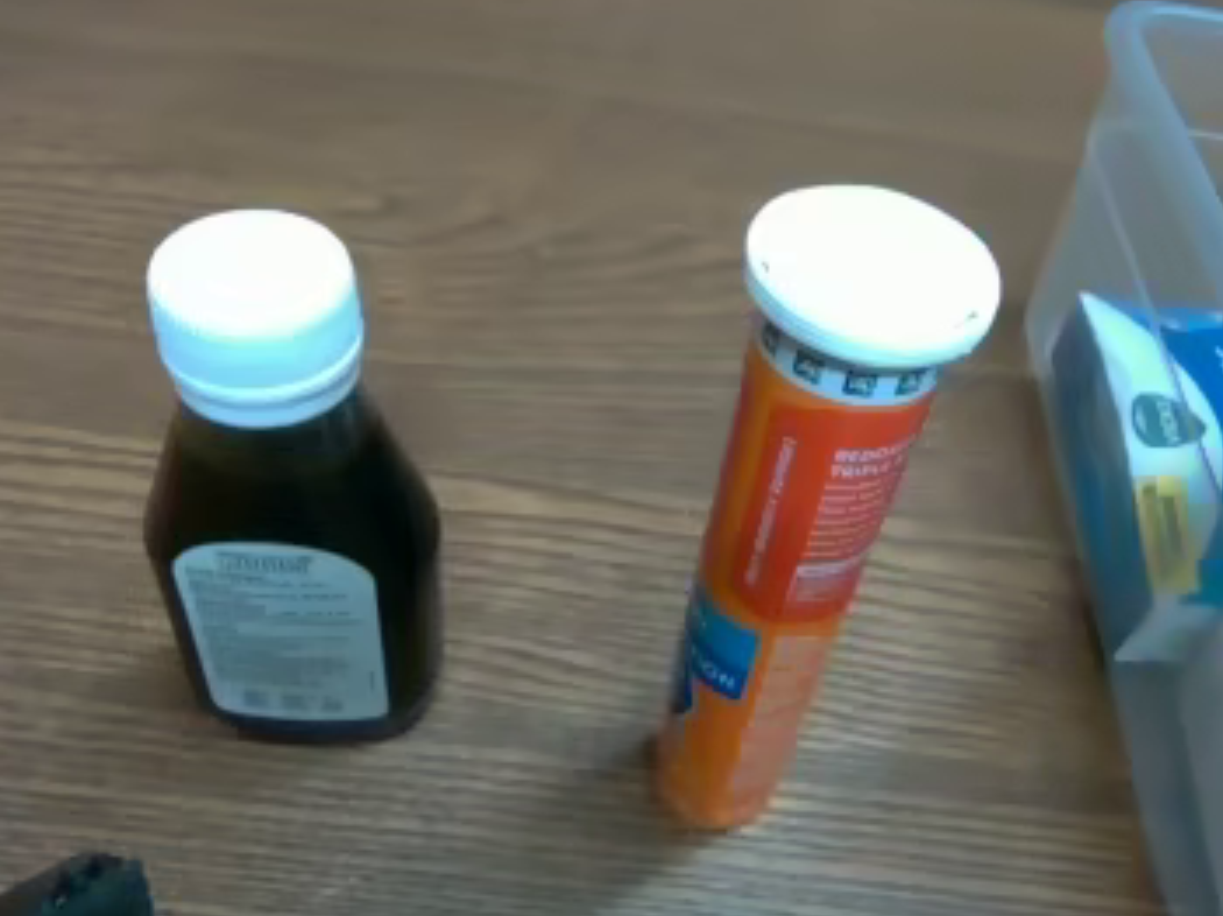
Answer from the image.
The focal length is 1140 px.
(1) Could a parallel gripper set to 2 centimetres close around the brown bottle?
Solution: No.
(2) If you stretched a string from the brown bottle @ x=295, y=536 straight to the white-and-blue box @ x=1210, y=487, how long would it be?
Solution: 20.2 centimetres.
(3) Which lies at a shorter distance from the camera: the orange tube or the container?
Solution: The orange tube.
